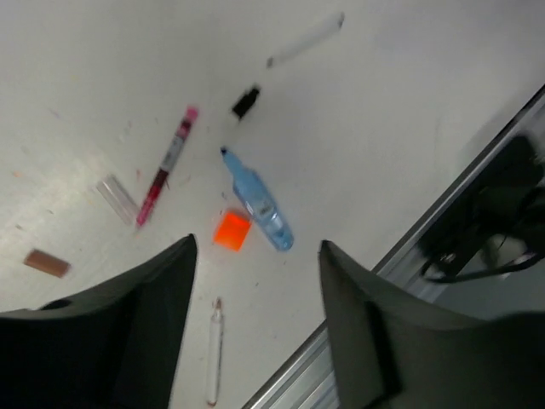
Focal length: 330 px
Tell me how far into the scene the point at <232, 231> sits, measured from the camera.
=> 31.4 centimetres.
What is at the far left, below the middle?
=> It's a small brown rectangular block.
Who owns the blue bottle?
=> The photo doesn't show who owns it.
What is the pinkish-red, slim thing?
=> A pen or marker.
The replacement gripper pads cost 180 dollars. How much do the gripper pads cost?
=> 180 dollars.
